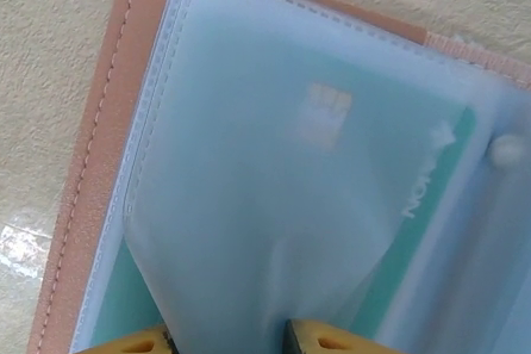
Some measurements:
Q1. Sorting the image centre and the card holder near (100, 141) by x descending, which comes first, the object or the centre?
A1. The centre

Q2. Moving the card holder near (100, 141) which way, right or left, would make it more off-centre in the picture?
A2. Left

